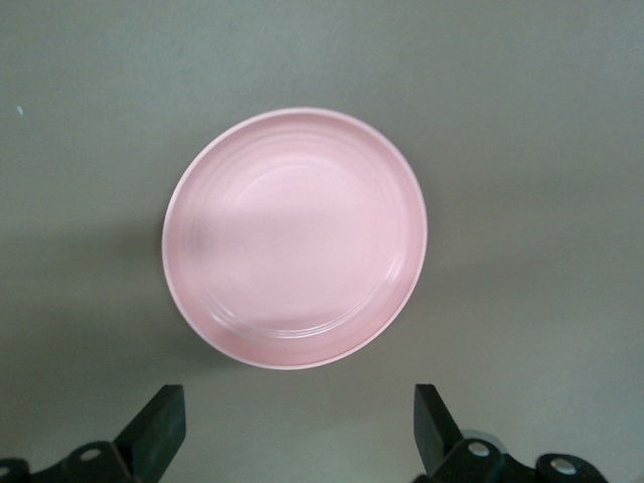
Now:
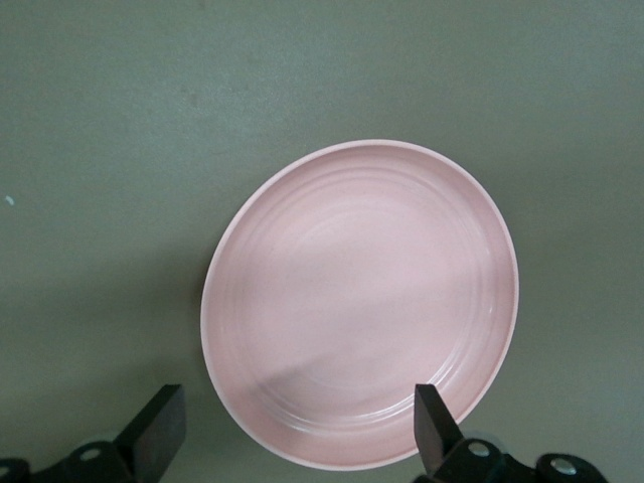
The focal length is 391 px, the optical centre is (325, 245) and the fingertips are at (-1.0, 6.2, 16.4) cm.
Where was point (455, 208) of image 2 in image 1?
[387, 181]
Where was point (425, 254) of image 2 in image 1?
[356, 214]
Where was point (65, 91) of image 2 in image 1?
[74, 27]
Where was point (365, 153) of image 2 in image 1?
[318, 120]
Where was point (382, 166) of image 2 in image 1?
[331, 133]
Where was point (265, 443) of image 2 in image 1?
[219, 347]
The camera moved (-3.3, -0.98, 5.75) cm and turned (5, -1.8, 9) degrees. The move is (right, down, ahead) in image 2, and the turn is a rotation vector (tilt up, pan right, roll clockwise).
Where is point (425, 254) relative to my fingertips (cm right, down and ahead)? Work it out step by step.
In image 1: (356, 214)
Lens distortion: small
With the camera's turn undone = (356, 214) rotated by (-5, 1.8, -9) degrees = (366, 243)
Disparity in x = 366 - 425 = -59 px
Pixels from centre = 366 - 325 = 41 px
Depth = (focal length · move right - pixels from centre · move ahead) / disparity = (391 · (-3.3) - 41 · 5.75) / (-59) = (-1290.3 - 235.75) / (-59) = -1526.05 / (-59) = 25.9 cm
Right of the camera = (x - centre x) · depth / focal length = (425 - 325) · 25.9 / 391 = 6.6 cm
Down from the camera = (y - centre y) · depth / focal length = (254 - 245) · 25.9 / 391 = 0.6 cm
Offset = (right, down, depth) - fingertips = (6.6, 0.6, 25.9) - (-1.0, 6.2, 16.4) = (7.6, -5.6, 9.5) cm
Between the fingers? no
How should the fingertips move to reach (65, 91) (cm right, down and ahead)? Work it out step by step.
In image 1: (74, 27)
Lens distortion: small
With the camera's turn undone = (74, 27) rotated by (-5, 1.8, -9) degrees = (74, 111)
Disparity in y = 111 - 91 = 20 px
Pixels from centre = 111 - 245 = -134 px
Depth = (focal length · move down - pixels from centre · move ahead) / disparity = (391 · (-0.98) - (-134) · 5.75) / 20 = (-383.18 - (-770.5)) / 20 = 387.32 / 20 = 19.4 cm
Right of the camera ≈ -13.0 cm
Down from the camera ≈ -7.8 cm
Offset = (right, down, depth) - fingertips = (-13.0, -7.8, 19.4) - (-1.0, 6.2, 16.4) = (-12.0, -14.0, 3.0) cm
Between the fingers? no
